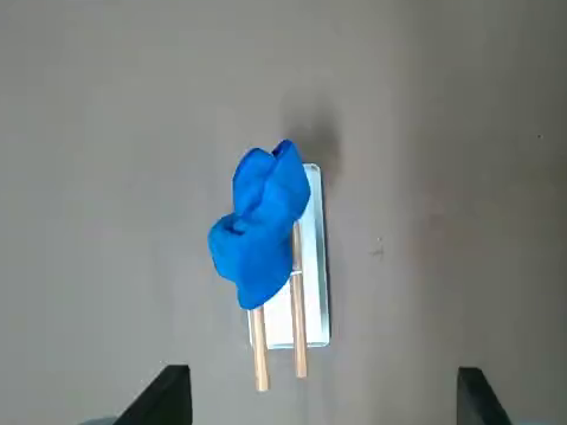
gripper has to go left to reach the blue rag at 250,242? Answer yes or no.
Yes.
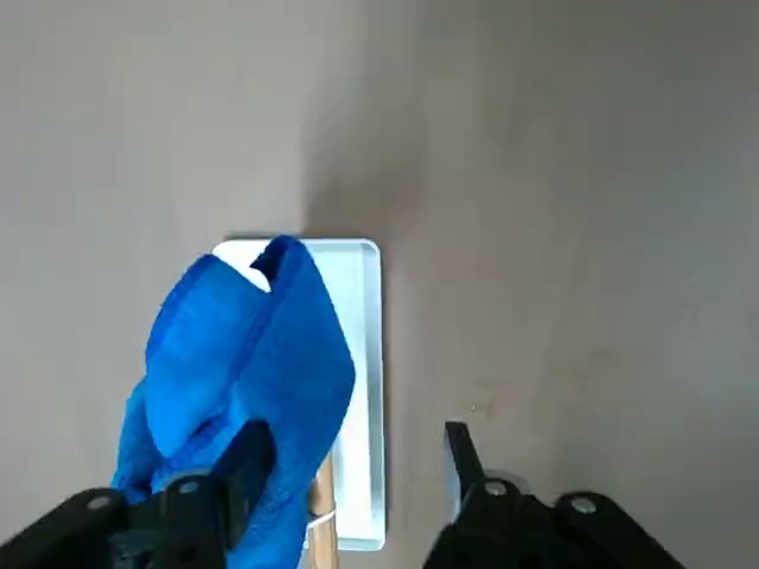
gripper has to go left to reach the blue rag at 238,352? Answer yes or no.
Yes.
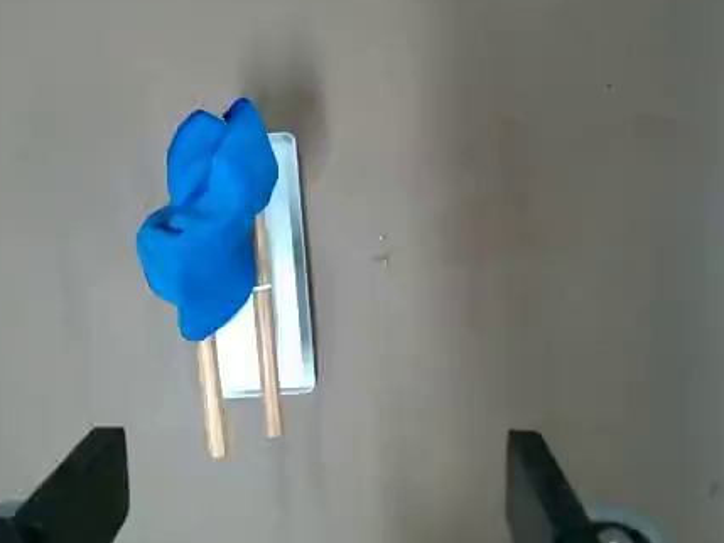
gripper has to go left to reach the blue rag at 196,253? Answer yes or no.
Yes.
